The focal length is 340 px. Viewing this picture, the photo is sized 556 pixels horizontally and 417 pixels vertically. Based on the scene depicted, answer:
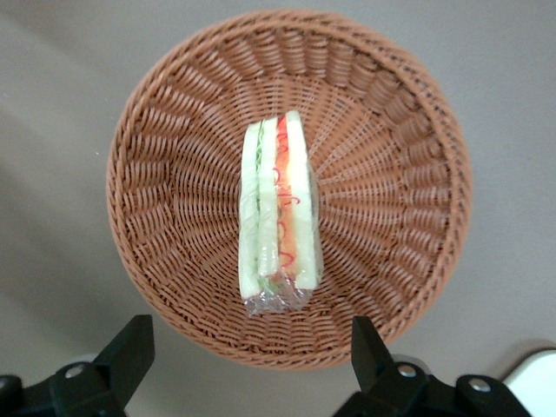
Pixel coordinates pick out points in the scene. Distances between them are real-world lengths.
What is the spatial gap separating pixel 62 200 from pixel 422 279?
0.356 metres

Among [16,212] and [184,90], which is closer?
[184,90]

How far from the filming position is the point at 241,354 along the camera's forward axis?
0.301 meters

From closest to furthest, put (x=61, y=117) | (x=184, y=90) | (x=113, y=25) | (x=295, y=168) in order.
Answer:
(x=295, y=168) → (x=184, y=90) → (x=113, y=25) → (x=61, y=117)

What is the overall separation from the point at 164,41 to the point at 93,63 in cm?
7.3

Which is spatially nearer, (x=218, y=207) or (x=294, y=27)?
(x=294, y=27)

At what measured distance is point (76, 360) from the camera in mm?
387

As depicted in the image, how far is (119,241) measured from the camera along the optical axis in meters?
0.292

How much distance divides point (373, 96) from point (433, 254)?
0.137 metres

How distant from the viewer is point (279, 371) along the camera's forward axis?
1.197ft

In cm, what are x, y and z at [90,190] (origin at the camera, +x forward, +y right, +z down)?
(34.2, -19.3, -2.3)

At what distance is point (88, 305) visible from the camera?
1.215 feet

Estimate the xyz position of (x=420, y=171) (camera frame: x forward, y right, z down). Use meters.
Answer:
(0.279, 0.116, -0.034)

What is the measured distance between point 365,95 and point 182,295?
0.240m

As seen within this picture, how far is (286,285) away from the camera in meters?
0.205

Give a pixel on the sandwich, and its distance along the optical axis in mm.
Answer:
(278, 218), 221 mm

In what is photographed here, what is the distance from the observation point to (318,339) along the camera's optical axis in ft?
1.011

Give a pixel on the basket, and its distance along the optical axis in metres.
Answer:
(166, 130), 0.293 metres

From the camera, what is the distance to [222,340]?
307 millimetres
